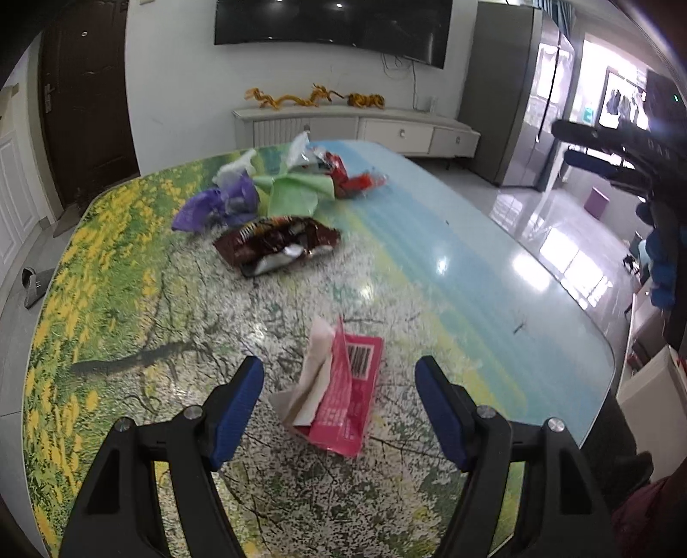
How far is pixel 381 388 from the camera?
0.150 metres

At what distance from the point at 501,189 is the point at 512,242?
2026 mm

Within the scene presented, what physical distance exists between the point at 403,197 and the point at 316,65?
143.5 centimetres

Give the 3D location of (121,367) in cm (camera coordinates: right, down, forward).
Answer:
(-15.5, 5.5, 13.3)

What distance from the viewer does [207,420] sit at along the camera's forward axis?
0.066 meters

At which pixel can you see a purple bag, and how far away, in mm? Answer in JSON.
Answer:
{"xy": [219, 206], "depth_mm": 235}

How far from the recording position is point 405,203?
31.2 cm

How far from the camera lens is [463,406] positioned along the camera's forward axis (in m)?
0.073

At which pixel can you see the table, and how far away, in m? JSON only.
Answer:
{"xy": [472, 266], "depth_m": 0.239}

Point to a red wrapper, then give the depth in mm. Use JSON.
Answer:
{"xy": [352, 183], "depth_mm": 289}

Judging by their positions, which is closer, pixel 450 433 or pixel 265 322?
pixel 450 433

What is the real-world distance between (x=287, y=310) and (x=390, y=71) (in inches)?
74.97

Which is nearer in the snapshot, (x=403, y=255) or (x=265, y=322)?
(x=265, y=322)

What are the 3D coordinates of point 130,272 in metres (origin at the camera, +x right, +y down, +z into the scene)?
(-0.200, -0.016, 0.194)

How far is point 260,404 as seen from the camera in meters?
0.136

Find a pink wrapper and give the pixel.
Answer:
(350, 399)

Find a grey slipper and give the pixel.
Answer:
(34, 286)

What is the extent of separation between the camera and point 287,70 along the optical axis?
1075 millimetres

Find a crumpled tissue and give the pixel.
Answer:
[311, 382]

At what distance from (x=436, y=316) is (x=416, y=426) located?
0.089 metres

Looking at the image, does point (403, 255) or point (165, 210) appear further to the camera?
point (165, 210)

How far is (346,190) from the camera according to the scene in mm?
293

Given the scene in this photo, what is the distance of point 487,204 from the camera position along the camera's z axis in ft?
4.926
